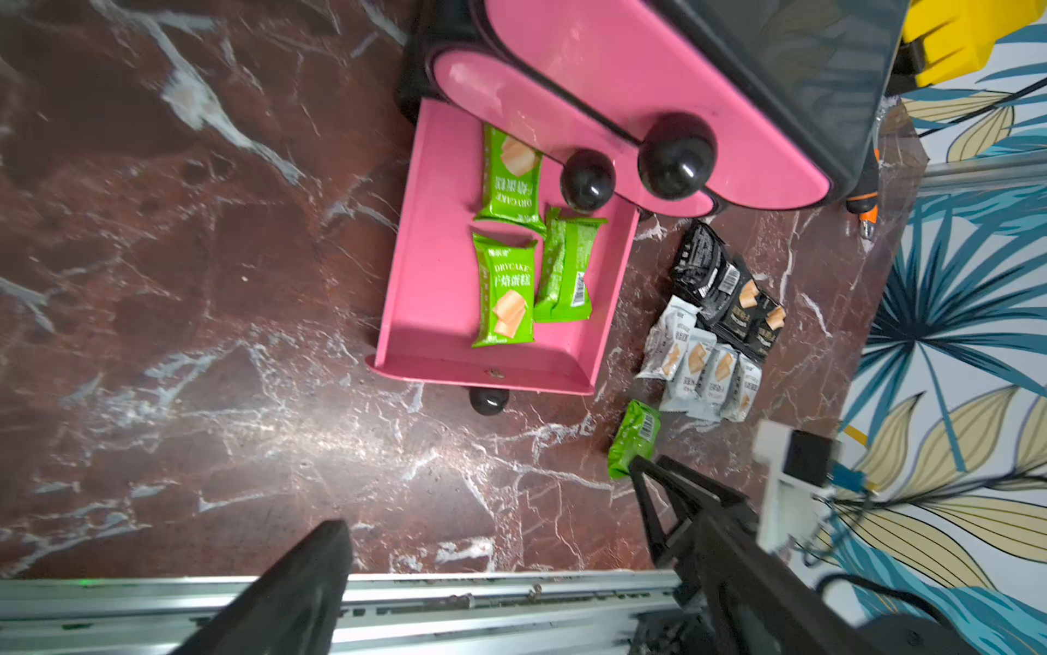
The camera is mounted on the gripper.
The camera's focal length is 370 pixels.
[request] length the white packet seen at <671, 333> please
[reply] 7.7 centimetres.
[request] Looking at the picture, what's the actual width of the white packet seen at <671, 333>?
[reply] 4.0 centimetres.
